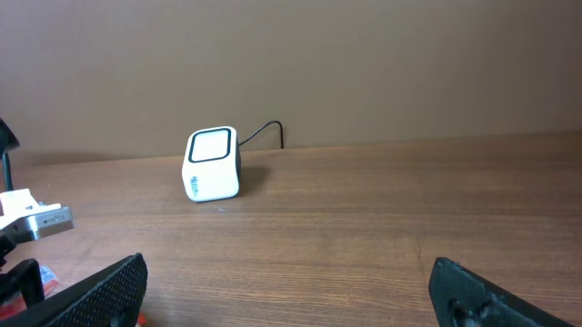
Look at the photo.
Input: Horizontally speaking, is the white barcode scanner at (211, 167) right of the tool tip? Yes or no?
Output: No.
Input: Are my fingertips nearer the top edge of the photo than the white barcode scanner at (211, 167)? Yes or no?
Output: No.
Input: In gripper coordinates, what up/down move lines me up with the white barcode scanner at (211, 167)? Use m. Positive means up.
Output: -0.133
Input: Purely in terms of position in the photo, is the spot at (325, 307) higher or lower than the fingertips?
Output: Lower.
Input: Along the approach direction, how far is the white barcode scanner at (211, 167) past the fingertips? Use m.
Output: 0.356
